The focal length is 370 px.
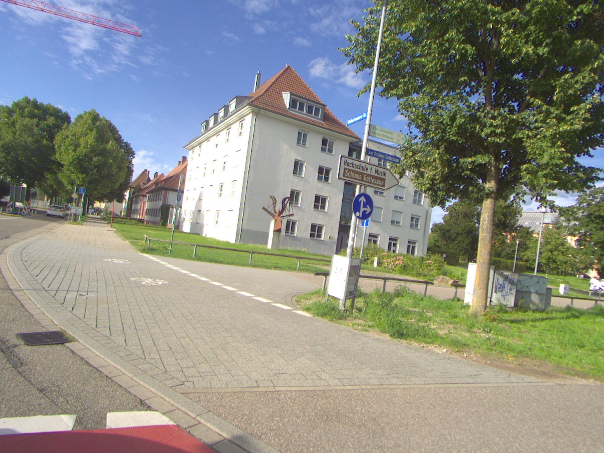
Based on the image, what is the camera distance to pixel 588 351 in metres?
7.24

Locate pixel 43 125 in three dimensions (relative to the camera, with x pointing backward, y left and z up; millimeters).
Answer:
(-59721, 41759, 15738)

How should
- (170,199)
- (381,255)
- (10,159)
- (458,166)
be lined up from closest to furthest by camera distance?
(458,166), (381,255), (10,159), (170,199)

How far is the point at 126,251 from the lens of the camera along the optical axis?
15.7 m

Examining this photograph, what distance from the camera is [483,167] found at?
367 inches

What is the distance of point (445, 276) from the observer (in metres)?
24.8

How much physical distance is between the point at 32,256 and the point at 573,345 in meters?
13.6

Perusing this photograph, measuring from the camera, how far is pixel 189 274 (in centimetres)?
1129

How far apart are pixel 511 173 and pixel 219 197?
3188 cm

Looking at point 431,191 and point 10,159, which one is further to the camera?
point 10,159

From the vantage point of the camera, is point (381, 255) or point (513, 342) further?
point (381, 255)

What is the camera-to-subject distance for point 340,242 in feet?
126

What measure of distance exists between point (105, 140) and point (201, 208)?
11.9 metres

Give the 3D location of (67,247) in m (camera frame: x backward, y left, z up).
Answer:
(-14.45, 9.24, -0.81)

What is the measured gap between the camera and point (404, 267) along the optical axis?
27945 millimetres

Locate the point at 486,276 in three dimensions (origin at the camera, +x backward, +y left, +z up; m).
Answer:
(-9.09, -4.46, -1.17)

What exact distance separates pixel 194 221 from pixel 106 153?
41.1ft

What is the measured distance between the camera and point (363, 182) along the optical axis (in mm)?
8200

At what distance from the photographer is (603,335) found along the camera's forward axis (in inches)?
319

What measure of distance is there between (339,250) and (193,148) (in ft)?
84.1

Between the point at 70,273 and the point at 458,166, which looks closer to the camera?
the point at 70,273

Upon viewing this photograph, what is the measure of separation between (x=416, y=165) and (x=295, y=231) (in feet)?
80.6

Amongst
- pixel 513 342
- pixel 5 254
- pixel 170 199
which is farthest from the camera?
pixel 170 199
